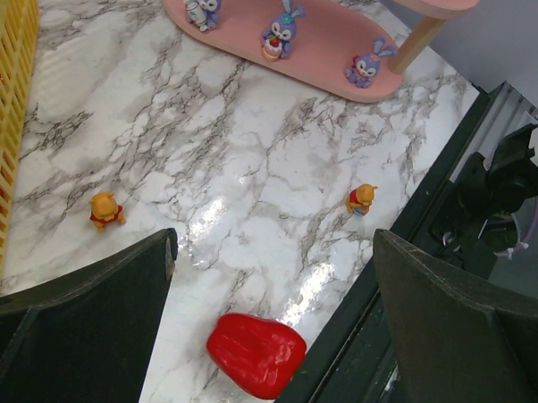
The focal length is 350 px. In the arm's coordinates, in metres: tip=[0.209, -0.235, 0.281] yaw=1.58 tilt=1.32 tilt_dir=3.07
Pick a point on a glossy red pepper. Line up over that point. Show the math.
Glossy red pepper: at (256, 354)
Where the gripper would land: (208, 308)
Error right in the picture ≈ 0.043 m
Error up in the picture ≈ -0.046 m
Picture right, in the arm's axes = (cos(yaw), sin(yaw)) = (cos(1.58), sin(1.58)) = (-0.009, 1.000)
Picture up, in the arm's axes = (-sin(yaw), cos(yaw)) = (-1.000, -0.009)
Move = error right * picture right + error up * picture up = 0.043 * (-0.009, 1.000) + (-0.046) * (-1.000, -0.009) = (0.046, 0.043) m
Goal = tip + move = (0.209, -0.235) + (0.046, 0.043) = (0.255, -0.192) m
Distance to move = sqrt(0.046^2 + 0.043^2) = 0.063 m
Lined up before the move (within 0.02 m)? 0.063 >= 0.02, so no
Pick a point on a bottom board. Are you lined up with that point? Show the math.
Bottom board: at (313, 59)
Where the gripper would land: (208, 308)
Error right in the picture ≈ 0.118 m
Error up in the picture ≈ 0.358 m
Picture right, in the arm's axes = (cos(yaw), sin(yaw)) = (cos(1.58), sin(1.58)) = (-0.009, 1.000)
Picture up, in the arm's axes = (-sin(yaw), cos(yaw)) = (-1.000, -0.009)
Move = error right * picture right + error up * picture up = 0.118 * (-0.009, 1.000) + 0.358 * (-1.000, -0.009) = (-0.359, 0.115) m
Goal = tip + move = (0.209, -0.235) + (-0.359, 0.115) = (-0.150, -0.120) m
Distance to move = sqrt((-0.359)^2 + 0.115^2) = 0.377 m
Lined up (within 0.02 m)? 0.377 >= 0.02, so no
